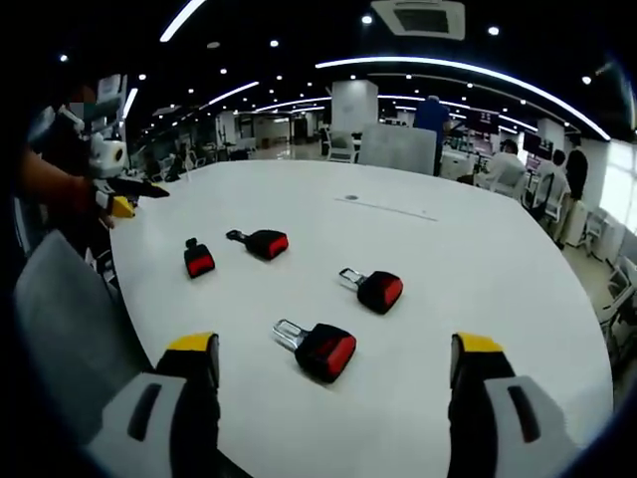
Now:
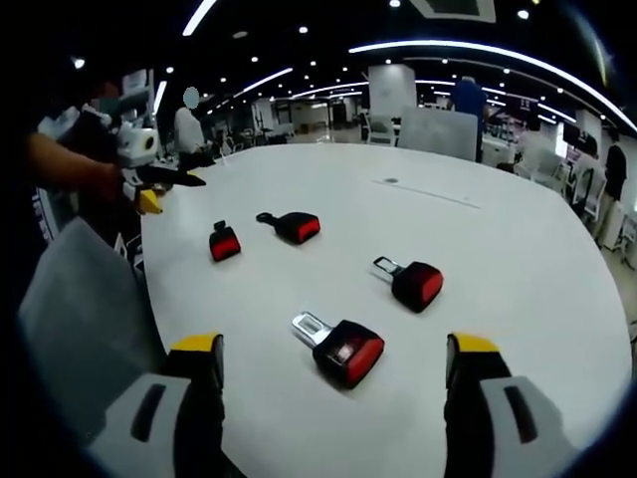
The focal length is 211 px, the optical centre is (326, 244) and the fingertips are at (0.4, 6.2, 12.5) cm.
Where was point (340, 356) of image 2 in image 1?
[319, 353]
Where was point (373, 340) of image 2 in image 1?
[347, 338]
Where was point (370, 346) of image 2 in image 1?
[345, 343]
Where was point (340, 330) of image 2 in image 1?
[317, 332]
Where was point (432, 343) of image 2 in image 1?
[399, 339]
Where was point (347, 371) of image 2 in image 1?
[327, 367]
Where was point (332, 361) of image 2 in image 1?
[313, 359]
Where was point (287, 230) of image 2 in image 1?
[257, 247]
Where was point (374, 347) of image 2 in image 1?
[348, 344]
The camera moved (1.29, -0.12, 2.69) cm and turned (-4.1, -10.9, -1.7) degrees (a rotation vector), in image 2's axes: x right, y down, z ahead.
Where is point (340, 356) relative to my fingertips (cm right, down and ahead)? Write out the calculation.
Same point in image 1: (319, 353)
Lens distortion: small
Without the rotation = (319, 353) rotated by (4.1, 10.9, 1.7) degrees = (356, 336)
Shift in y = 336 − 356 = -20 px
Pixels from centre = 336 − 244 = 92 px
Depth = (focal length × move down − pixels from centre × move ahead) / shift = (211 × (-0.12) − 92 × 2.69) / (-20) = (-25.32 − 247.48) / (-20) = -272.8 / (-20) = 13.6 cm
Right of the camera ≈ 1.0 cm
Down from the camera ≈ 8.0 cm
From the fingertips = (right, down, depth) − fingertips = (1.0, 8.0, 13.6) − (0.4, 6.2, 12.5) = (0.6, 1.8, 1.1) cm
Between the fingers? no
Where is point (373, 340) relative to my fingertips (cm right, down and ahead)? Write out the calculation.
Same point in image 1: (347, 338)
Lens distortion: small
Without the rotation = (347, 338) rotated by (4.1, 10.9, 1.7) degrees = (385, 325)
Shift in y = 325 − 340 = -15 px
Pixels from centre = 325 − 244 = 81 px
Depth = (focal length × move down − pixels from centre × move ahead) / shift = (211 × (-0.12) − 81 × 2.69) / (-15) = (-25.32 − 217.89) / (-15) = -243.21 / (-15) = 16.2 cm
Right of the camera ≈ 4.0 cm
Down from the camera ≈ 8.0 cm
From the fingertips = (right, down, depth) − fingertips = (4.0, 8.0, 16.2) − (0.4, 6.2, 12.5) = (3.6, 1.8, 3.7) cm
Between the fingers? no
